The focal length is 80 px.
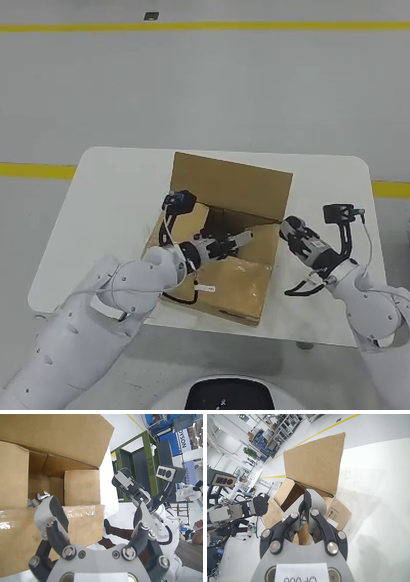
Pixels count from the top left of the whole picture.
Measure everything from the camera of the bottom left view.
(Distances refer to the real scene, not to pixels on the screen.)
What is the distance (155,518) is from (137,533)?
0.221m

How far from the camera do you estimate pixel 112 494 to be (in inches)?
21.86

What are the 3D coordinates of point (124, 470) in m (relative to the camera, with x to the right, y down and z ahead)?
(0.063, -0.075, 0.220)

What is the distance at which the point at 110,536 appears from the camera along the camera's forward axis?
4.494ft

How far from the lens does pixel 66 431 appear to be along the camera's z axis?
168 mm

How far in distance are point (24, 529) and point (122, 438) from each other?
2.406 meters

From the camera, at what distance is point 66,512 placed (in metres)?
0.190

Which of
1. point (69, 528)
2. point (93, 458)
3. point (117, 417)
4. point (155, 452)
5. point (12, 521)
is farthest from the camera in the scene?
point (117, 417)

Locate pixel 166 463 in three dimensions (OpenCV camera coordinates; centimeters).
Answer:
(86.5, -46.5, 103.9)

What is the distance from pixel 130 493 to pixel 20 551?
0.867 ft

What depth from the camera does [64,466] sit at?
24.0 cm

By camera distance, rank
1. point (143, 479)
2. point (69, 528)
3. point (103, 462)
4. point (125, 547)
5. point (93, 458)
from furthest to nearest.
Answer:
point (143, 479), point (103, 462), point (93, 458), point (69, 528), point (125, 547)

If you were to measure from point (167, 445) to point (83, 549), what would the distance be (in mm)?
1528

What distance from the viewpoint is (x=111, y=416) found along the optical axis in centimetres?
169.0

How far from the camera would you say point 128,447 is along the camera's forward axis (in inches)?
81.00

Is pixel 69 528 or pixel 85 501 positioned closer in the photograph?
pixel 69 528

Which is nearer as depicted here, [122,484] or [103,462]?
[122,484]

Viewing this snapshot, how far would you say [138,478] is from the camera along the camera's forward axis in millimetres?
1195

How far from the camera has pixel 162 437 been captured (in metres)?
4.168

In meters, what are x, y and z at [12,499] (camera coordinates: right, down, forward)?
(-0.160, 0.002, 0.130)

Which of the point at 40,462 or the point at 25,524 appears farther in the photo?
the point at 40,462

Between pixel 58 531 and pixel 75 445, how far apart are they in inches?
8.09

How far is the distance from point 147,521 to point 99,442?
23.4cm
